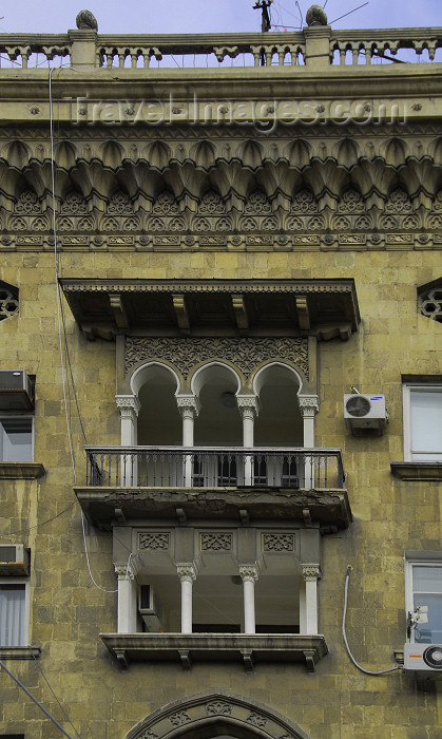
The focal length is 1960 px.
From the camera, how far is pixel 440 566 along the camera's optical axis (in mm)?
25812

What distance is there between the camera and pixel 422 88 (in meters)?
27.7

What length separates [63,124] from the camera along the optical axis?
91.0 feet

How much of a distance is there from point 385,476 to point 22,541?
4881 millimetres

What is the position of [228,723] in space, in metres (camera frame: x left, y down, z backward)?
(-0.09, 4.47, -24.77)

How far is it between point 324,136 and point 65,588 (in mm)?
7326

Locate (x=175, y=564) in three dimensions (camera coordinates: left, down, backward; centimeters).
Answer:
(59, 252, -2545)

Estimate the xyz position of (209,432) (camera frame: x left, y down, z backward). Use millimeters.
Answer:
(165, 894, -27938)

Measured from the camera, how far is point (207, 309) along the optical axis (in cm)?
2652

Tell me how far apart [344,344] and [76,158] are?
4.62 metres

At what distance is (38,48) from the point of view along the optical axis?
28.5 metres

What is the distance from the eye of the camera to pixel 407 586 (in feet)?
83.9

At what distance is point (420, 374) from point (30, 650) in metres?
6.45

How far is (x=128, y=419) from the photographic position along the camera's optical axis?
26375 mm

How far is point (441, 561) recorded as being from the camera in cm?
2578

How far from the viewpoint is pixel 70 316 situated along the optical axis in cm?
2723

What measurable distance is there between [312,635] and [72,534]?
11.6 feet

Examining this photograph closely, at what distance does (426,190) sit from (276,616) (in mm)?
6315
